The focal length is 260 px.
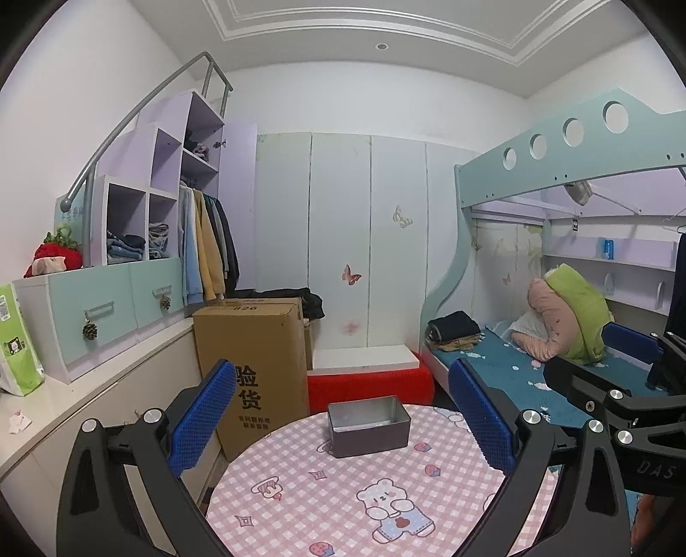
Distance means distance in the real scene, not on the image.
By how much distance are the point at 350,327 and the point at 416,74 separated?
2.058 m

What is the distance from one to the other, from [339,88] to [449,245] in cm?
140.8

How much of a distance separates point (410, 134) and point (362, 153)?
40.1cm

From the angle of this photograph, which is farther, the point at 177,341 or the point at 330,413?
the point at 177,341

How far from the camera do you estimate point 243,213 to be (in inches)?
61.12

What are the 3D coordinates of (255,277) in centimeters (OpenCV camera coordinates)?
(-58.3, -6.2, 167.7)

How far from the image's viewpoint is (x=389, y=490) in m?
0.326

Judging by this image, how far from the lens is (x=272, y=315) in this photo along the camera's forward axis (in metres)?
0.983

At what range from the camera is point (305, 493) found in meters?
0.323

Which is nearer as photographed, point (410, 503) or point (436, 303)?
point (410, 503)

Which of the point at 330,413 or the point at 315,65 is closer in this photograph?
the point at 330,413

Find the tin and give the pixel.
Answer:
(368,425)

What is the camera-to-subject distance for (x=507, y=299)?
1.831m

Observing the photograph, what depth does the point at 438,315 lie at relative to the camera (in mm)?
1806

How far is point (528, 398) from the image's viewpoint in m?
0.908

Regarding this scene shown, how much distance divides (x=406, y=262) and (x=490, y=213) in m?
0.767

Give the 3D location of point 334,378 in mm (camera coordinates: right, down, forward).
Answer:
(-59, 517, 1451)

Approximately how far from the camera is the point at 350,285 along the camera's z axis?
174.9 cm
